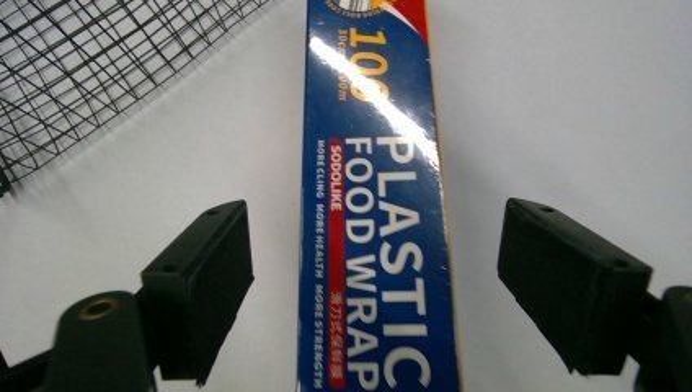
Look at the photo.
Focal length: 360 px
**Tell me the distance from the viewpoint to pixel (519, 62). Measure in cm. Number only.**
20.0

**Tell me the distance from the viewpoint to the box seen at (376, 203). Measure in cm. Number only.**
12.5

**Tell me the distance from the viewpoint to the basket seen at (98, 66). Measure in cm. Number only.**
20.7

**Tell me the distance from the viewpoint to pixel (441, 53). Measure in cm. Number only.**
20.5

